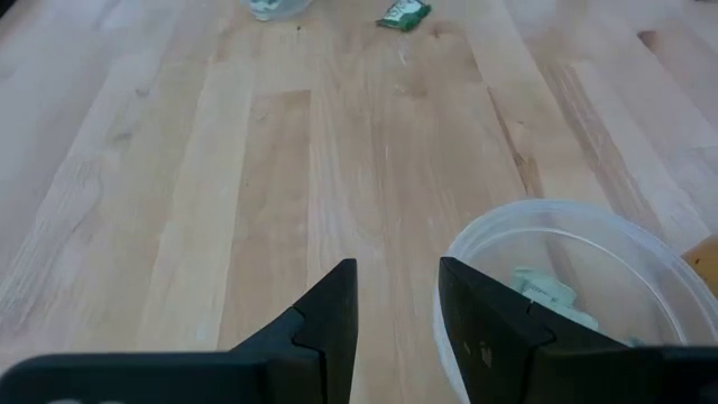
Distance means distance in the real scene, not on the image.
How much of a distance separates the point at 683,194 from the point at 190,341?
11.81 inches

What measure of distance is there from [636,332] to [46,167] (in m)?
0.392

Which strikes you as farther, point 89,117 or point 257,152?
point 89,117

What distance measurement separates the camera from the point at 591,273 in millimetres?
191

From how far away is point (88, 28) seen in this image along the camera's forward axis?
371 millimetres

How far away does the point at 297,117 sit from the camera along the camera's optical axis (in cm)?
28.0

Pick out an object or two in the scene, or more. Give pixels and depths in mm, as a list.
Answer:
- bin (561, 269): 196 mm

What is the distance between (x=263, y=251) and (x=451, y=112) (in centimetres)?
16.7

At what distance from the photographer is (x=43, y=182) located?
26.1 centimetres

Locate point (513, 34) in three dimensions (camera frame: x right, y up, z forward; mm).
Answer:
(133, 152, 318)

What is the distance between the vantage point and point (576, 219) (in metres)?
0.163

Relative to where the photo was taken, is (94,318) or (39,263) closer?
(94,318)

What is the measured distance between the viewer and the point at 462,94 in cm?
28.0

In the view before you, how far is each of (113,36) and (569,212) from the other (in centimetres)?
43.1

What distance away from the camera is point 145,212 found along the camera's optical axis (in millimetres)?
240

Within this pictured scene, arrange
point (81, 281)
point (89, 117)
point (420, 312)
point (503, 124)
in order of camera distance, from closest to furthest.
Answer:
point (420, 312) → point (81, 281) → point (503, 124) → point (89, 117)

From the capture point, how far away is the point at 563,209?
0.162 m

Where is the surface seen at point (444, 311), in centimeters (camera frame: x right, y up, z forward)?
(2.3, -2.9, 10.0)
